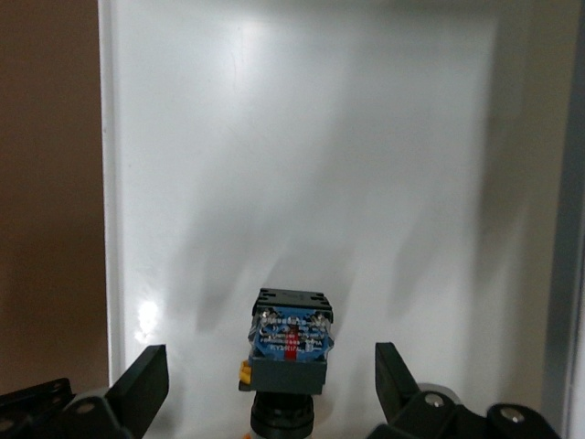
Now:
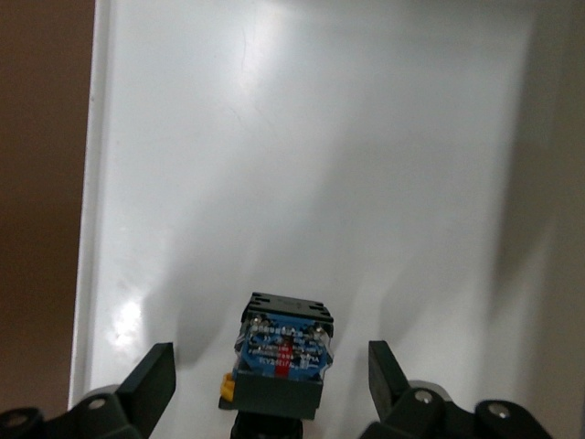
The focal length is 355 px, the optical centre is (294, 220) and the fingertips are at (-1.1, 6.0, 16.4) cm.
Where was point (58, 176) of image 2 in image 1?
[81, 200]
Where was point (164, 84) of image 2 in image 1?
[166, 110]
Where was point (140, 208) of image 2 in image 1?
[154, 222]
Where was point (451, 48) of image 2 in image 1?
[421, 51]
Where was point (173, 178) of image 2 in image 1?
[181, 194]
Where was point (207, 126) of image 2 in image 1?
[208, 144]
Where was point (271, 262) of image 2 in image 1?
[275, 260]
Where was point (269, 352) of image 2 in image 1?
[278, 340]
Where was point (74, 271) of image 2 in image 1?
[103, 282]
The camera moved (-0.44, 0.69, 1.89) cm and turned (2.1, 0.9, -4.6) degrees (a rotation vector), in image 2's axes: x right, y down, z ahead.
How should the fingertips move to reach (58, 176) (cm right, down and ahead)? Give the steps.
Same point in image 1: (81, 200)
Lens distortion: small
Without the rotation = (81, 200) rotated by (-2.1, -0.9, 4.6) degrees = (76, 196)
Shift in y = 196 − 176 = 20 px
Pixels from centre = 196 − 220 = -24 px
Depth = (focal length × move down − pixels from centre × move ahead) ÷ shift = (355 × 0.69 − (-24) × 1.89) ÷ 20 = (244.95 − (-45.36)) ÷ 20 = 290.31 ÷ 20 = 14.5 cm
Right of the camera ≈ -9.8 cm
Down from the camera ≈ -1.9 cm
Offset = (right, down, depth) − fingertips = (-9.8, -1.9, 14.5) − (-1.1, 6.0, 16.4) = (-8.7, -7.9, -1.9) cm
Between the fingers? no
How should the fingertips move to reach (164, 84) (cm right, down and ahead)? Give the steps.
Same point in image 1: (166, 110)
Lens distortion: small
Without the rotation = (166, 110) rotated by (-2.1, -0.9, 4.6) degrees = (170, 113)
Shift in y = 113 − 84 = 29 px
Pixels from centre = 113 − 220 = -107 px
Depth = (focal length × move down − pixels from centre × move ahead) ÷ shift = (355 × 0.69 − (-107) × 1.89) ÷ 29 = (244.95 − (-202.23)) ÷ 29 = 447.18 ÷ 29 = 15.4 cm
Right of the camera = (x − centre x) × depth ÷ focal length = (164 − 294) × 15.4 ÷ 355 = -5.6 cm
Down from the camera = (y − centre y) × depth ÷ focal length = (84 − 220) × 15.4 ÷ 355 = -5.9 cm
Offset = (right, down, depth) − fingertips = (-5.6, -5.9, 15.4) − (-1.1, 6.0, 16.4) = (-4.5, -11.9, -1.0) cm
Between the fingers? no
